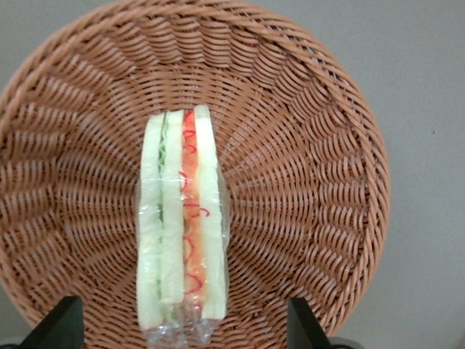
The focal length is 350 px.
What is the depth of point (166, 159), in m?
0.224
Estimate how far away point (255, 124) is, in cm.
27.4
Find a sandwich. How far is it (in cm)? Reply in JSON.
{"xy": [180, 231], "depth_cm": 19.9}
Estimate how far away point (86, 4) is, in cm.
26.9
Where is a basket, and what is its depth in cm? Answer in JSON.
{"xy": [310, 151], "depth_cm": 28.1}
